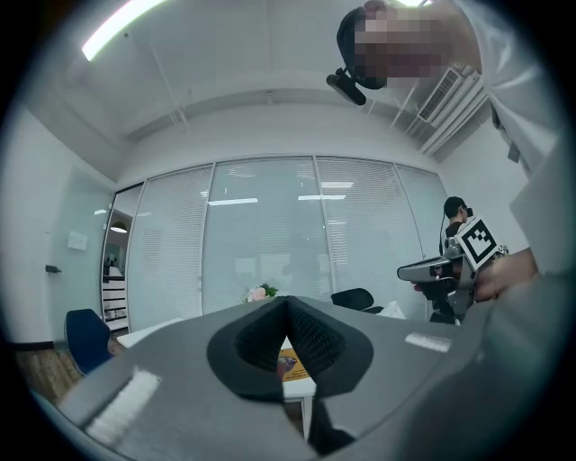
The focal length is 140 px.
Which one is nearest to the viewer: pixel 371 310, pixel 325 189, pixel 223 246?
pixel 371 310

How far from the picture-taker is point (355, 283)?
3.371ft

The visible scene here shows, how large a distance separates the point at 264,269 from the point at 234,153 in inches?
50.55

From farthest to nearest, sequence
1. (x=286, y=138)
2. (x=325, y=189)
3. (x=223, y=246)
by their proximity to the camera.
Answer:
(x=286, y=138) > (x=325, y=189) > (x=223, y=246)

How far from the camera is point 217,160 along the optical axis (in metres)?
1.31

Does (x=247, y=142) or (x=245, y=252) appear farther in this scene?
(x=247, y=142)

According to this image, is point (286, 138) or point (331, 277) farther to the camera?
point (286, 138)

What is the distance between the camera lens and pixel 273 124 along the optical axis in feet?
5.03

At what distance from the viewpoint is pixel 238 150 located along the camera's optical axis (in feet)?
4.49

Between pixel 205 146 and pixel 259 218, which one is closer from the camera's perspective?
pixel 259 218

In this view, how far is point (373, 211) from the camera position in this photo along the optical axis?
48.86 inches

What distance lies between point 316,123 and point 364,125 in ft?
2.81

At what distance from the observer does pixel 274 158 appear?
1.36m

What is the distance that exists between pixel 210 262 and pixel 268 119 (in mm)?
1916

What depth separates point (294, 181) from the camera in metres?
1.29

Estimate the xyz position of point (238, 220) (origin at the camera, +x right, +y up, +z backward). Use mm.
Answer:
(-437, 80, -1152)

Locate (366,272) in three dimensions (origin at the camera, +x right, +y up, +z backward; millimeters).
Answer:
(678, -376, -1059)

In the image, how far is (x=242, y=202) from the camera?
120.3 cm

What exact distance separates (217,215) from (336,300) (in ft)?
3.95

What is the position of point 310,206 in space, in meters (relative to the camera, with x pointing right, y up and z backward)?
(0.194, 0.206, -1.217)

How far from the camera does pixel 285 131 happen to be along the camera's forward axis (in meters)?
1.50

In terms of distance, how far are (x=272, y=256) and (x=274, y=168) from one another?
2.885ft

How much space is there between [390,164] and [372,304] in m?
1.73
